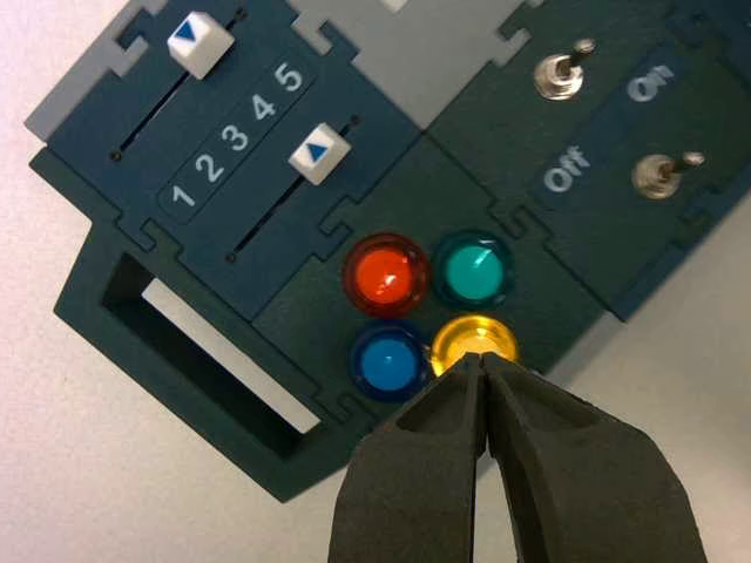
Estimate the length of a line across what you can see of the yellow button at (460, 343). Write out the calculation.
Physical size ≈ 3.2 cm
Edge pixels: (431, 349), (513, 335)
Size in pixels = √((513 − 431)² + (349 − 335)²) = 83 px
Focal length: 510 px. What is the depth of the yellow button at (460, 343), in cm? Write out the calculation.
Depth = focal length × physical size ÷ size in pixels = 510 × 3.2 ÷ 83 = 19.7 cm
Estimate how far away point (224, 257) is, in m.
0.192
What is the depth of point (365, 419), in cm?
20.0
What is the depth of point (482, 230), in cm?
19.5
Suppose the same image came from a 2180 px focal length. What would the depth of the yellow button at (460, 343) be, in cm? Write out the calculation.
Depth = focal length × physical size ÷ size in pixels = 2180 × 3.2 ÷ 83 = 84.0 cm
